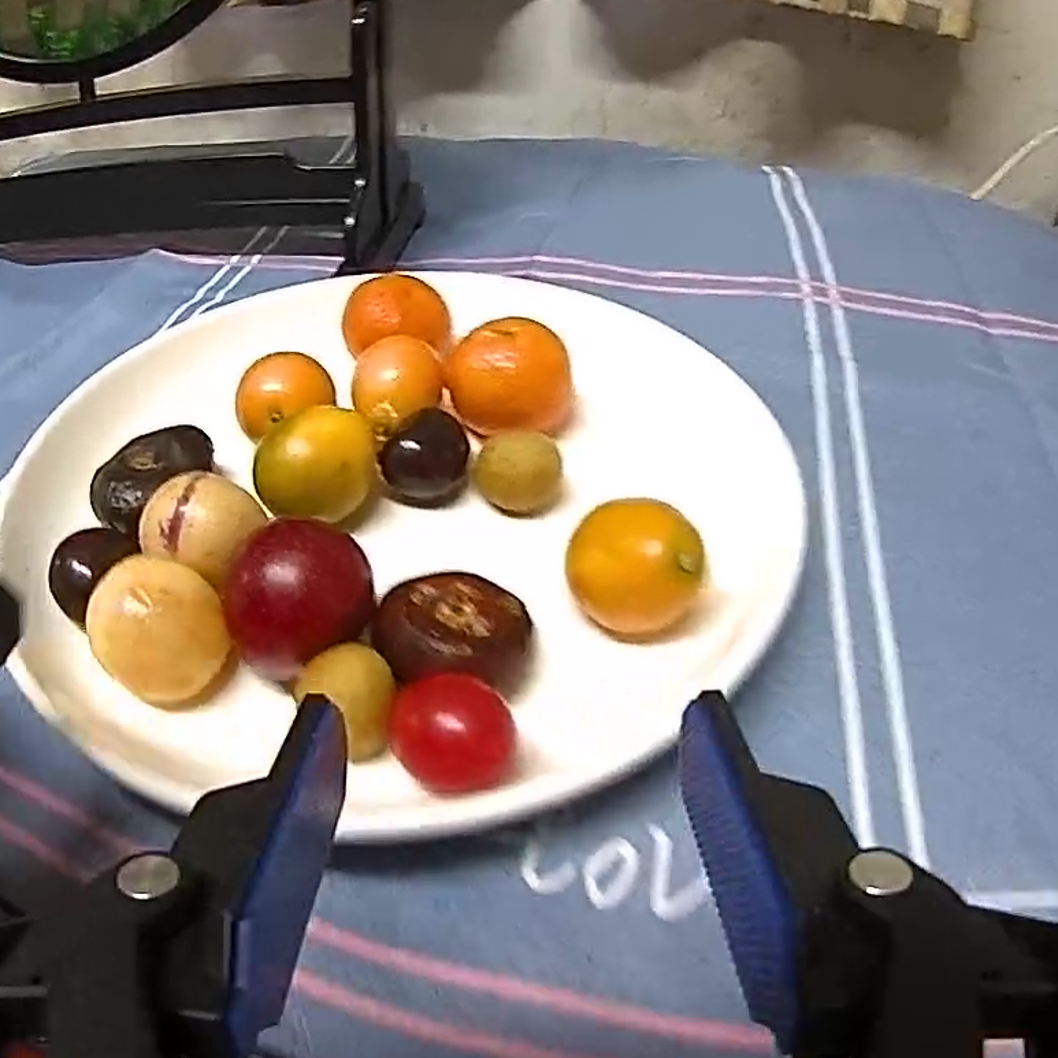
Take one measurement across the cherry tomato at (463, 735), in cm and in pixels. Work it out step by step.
Real size ≈ 2.9 cm
Edge pixels: (392, 735), (518, 735)
Size in the image = 518 - 392 = 126 px
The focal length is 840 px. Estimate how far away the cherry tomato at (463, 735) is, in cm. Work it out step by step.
Depth = focal length * real size / size in the image = 840 * 2.9 / 126 = 19.3 cm
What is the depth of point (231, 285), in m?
0.424
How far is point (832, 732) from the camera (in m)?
0.208
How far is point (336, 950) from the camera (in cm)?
16.7
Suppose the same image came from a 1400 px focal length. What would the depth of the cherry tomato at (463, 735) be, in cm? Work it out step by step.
Depth = focal length * real size / size in the image = 1400 * 2.9 / 126 = 32.2 cm
